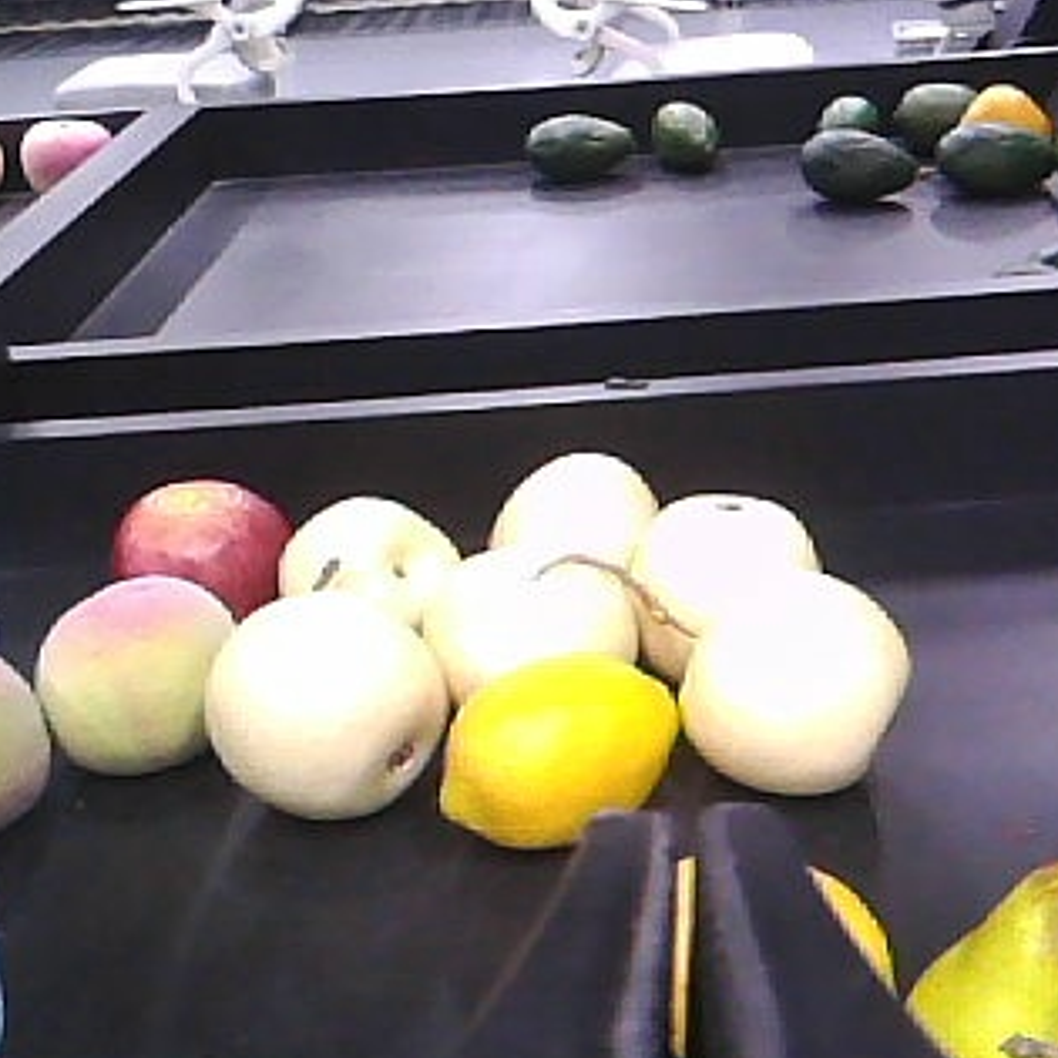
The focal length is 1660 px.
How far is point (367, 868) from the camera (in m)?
0.60
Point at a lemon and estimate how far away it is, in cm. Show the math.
Position in the image: (562, 740)
Endpoints: (445, 752), (670, 752)
Span in pixels = 670 - 445 = 225 px
Physical span ~ 8.0 cm
Distance from the camera = focal length * physical span / span in pixels = 1660 * 8.0 / 225 = 59.0 cm
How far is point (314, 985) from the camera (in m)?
0.54
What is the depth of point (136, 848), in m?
0.62
